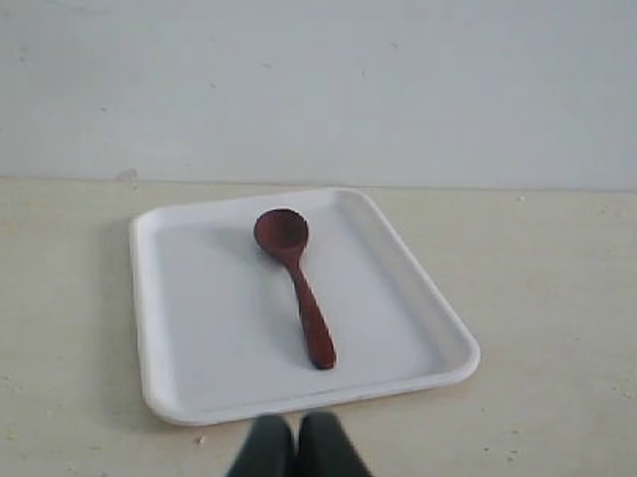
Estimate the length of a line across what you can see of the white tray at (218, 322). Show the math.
Physical span: about 19.7 cm
Opposite edges: (138, 322), (434, 285)
Apparent span = sqrt((434 - 138)^2 + (322 - 285)^2) = 298 px
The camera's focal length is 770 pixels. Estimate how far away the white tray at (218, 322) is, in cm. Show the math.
Distance from the camera = focal length * physical span / apparent span = 770 * 19.7 / 298 = 50.9 cm
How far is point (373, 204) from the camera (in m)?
0.627
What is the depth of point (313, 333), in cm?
47.6
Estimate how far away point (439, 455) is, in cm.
39.6
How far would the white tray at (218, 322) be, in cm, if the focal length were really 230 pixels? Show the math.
Distance from the camera = focal length * physical span / apparent span = 230 * 19.7 / 298 = 15.2 cm
